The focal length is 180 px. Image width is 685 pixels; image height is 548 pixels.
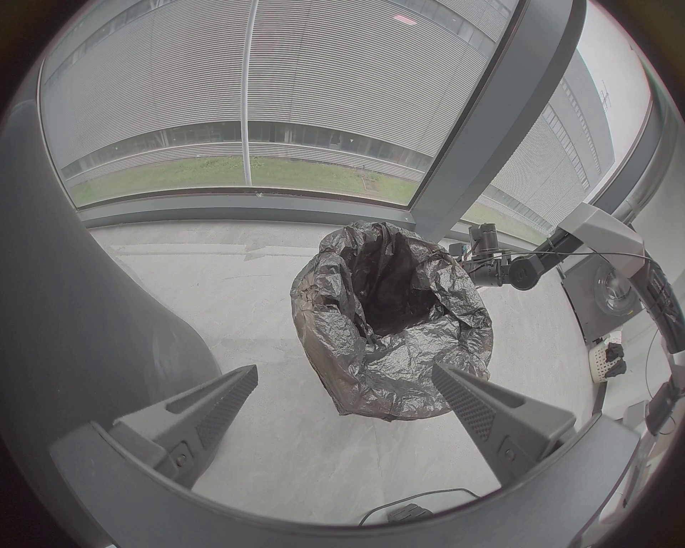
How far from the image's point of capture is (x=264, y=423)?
0.265 metres

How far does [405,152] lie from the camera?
474 mm

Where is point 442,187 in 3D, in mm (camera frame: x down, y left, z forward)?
(-262, -300, 481)

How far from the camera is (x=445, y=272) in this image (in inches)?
9.68

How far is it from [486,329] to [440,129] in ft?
1.782

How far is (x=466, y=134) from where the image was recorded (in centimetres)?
36.4

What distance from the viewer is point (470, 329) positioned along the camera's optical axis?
0.681ft

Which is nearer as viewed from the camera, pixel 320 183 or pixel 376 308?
pixel 376 308

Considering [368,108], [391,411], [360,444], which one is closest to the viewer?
[391,411]

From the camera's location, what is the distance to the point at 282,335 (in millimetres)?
364

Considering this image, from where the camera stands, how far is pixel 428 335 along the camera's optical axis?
0.220 metres

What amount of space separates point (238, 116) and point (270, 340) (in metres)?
0.532

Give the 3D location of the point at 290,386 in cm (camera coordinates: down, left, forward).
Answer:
(21.4, 10.0, 31.4)

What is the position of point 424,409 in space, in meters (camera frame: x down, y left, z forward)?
(0.119, -0.072, 0.133)

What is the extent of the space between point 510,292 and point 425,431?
28.48 inches

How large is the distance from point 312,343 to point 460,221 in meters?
0.857

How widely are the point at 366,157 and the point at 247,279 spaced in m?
0.465

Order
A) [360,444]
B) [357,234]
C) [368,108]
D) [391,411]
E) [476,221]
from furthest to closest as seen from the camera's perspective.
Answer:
[476,221] → [368,108] → [360,444] → [357,234] → [391,411]

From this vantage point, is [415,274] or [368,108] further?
[368,108]

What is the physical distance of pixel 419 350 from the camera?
0.204 meters

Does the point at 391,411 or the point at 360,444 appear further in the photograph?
the point at 360,444

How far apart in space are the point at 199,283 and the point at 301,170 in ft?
1.344

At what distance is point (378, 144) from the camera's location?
0.448m
